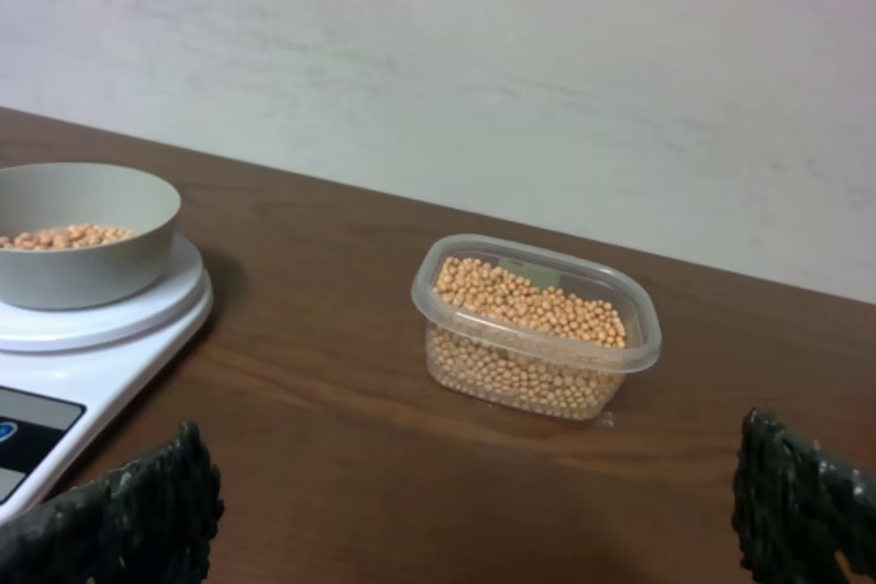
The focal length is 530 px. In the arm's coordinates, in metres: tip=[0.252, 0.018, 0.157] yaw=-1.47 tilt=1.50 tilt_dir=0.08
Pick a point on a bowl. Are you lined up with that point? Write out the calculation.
Bowl: pixel (18, 200)
Going straight down, the gripper lands: below the picture
Error right in the picture ≈ -0.273 m
Error up in the picture ≈ 0.249 m
Picture right, in the arm's axes = (cos(yaw), sin(yaw)) = (cos(-1.47), sin(-1.47)) = (0.101, -0.995)
Picture up, in the arm's axes = (-sin(yaw), cos(yaw)) = (0.995, 0.101)
Move = error right * picture right + error up * picture up = -0.273 * (0.101, -0.995) + 0.249 * (0.995, 0.101) = (0.220, 0.297) m
New position = tip + move = (0.252, 0.018) + (0.220, 0.297) = (0.472, 0.315) m
Length of the move = sqrt(0.220^2 + 0.297^2) = 0.370 m
Lined up (within 0.02 m)? 0.370 >= 0.02, so no
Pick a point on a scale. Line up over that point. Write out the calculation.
Scale: pixel (54, 367)
Going straight down, the gripper lands: below the picture
Error right in the picture ≈ -0.203 m
Error up in the picture ≈ 0.159 m
Picture right, in the arm's axes = (cos(yaw), sin(yaw)) = (cos(-1.47), sin(-1.47)) = (0.101, -0.995)
Picture up, in the arm's axes = (-sin(yaw), cos(yaw)) = (0.995, 0.101)
Move = error right * picture right + error up * picture up = -0.203 * (0.101, -0.995) + 0.159 * (0.995, 0.101) = (0.138, 0.218) m
New position = tip + move = (0.252, 0.018) + (0.138, 0.218) = (0.390, 0.236) m
Length of the move = sqrt(0.138^2 + 0.218^2) = 0.258 m
Lined up to begin with (within 0.02 m)? 0.258 >= 0.02, so no
